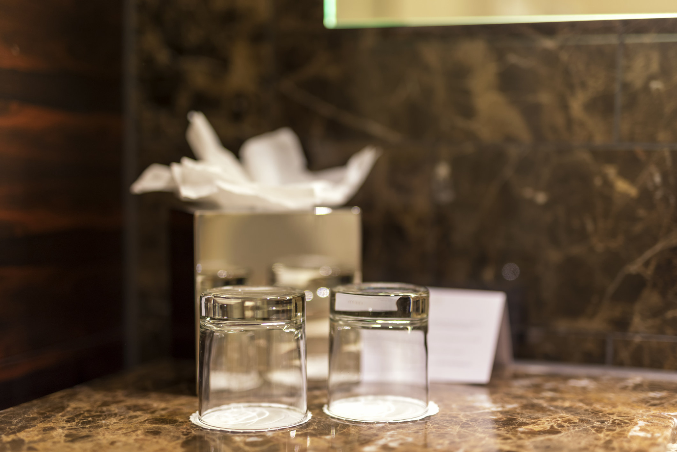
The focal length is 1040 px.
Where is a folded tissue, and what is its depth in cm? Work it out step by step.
Location: (254, 172)
Endpoints: (147, 168), (364, 179)
Span in pixels = √((364 - 147)² + (179 - 168)²) = 217 px
True span ≈ 16.9 cm
Distance from the camera = focal length × true span / span in pixels = 1040 × 16.9 / 217 = 81.0 cm
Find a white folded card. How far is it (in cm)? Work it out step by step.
Location: (464, 333)
Endpoints: (454, 381), (472, 290)
Span in pixels = √((472 - 454)² + (381 - 290)²) = 93 px
True span ≈ 7.6 cm
Distance from the camera = focal length × true span / span in pixels = 1040 × 7.6 / 93 = 85.0 cm
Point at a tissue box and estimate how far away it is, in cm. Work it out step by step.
Location: (251, 253)
Endpoints: (171, 279), (359, 219)
Span in pixels = √((359 - 171)² + (279 - 219)²) = 197 px
True span ≈ 14.9 cm
Distance from the camera = focal length × true span / span in pixels = 1040 × 14.9 / 197 = 78.7 cm
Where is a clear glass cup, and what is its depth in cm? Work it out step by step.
Location: (252, 358)
Endpoints: (251, 430), (252, 287)
Span in pixels = √((252 - 251)² + (430 - 287)²) = 143 px
True span ≈ 10.0 cm
Distance from the camera = focal length × true span / span in pixels = 1040 × 10.0 / 143 = 72.7 cm
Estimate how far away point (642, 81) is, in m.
0.86
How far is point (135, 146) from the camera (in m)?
0.86
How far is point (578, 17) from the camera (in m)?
0.87
